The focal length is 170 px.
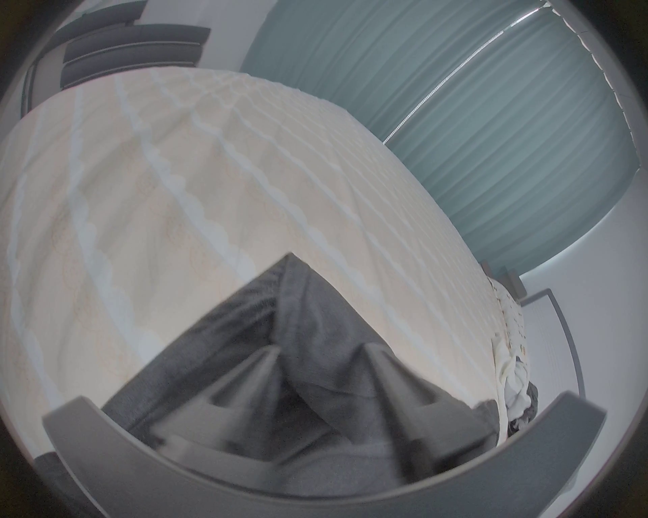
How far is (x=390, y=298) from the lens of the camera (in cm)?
18.5

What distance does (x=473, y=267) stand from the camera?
27.98 inches

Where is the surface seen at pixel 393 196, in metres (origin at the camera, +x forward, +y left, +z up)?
(0.382, -0.165, 0.148)

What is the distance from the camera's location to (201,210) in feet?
0.367

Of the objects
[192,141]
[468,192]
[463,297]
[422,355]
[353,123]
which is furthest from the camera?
[468,192]

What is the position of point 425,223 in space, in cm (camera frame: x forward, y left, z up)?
(45.6, -29.5, 10.3)

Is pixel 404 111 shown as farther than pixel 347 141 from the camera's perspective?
Yes

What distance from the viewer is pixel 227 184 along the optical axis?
13.5cm

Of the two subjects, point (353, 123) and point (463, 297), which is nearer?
point (463, 297)

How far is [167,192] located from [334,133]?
43.5cm

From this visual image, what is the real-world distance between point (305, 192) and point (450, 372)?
1.031 ft

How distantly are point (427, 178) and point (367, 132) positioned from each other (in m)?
0.658

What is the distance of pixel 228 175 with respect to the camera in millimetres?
140

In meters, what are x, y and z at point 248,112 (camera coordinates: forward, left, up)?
(0.217, 0.120, 0.237)

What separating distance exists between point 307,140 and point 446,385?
43.7 centimetres

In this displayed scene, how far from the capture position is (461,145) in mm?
879

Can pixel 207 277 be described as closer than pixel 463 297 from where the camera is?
Yes

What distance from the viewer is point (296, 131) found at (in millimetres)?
271

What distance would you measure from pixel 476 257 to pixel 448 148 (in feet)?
3.148

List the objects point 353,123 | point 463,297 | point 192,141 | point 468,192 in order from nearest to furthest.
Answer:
point 192,141 < point 463,297 < point 353,123 < point 468,192

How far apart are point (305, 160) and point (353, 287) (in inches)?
7.43

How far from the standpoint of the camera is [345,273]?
0.162m

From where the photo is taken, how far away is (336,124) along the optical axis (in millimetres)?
489
